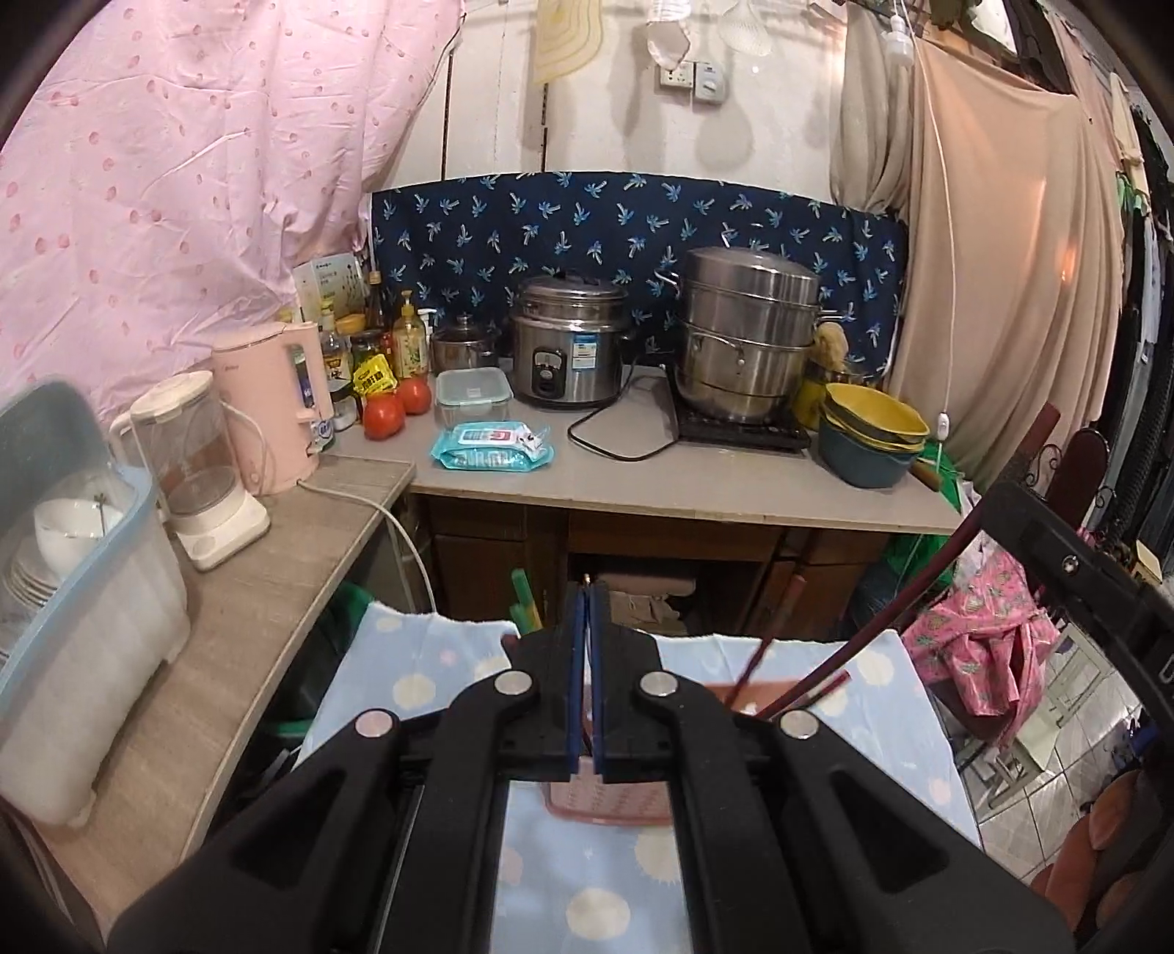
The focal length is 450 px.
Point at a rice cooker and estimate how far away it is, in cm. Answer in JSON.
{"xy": [569, 323], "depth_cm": 85.5}
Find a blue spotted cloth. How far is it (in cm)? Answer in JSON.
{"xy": [462, 243], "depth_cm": 104.0}
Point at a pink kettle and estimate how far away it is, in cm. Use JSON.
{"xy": [254, 362], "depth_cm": 49.3}
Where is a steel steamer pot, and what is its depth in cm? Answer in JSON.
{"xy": [752, 310], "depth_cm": 73.2}
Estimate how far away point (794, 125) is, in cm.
86.9
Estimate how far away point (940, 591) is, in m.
0.798
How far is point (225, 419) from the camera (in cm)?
49.8
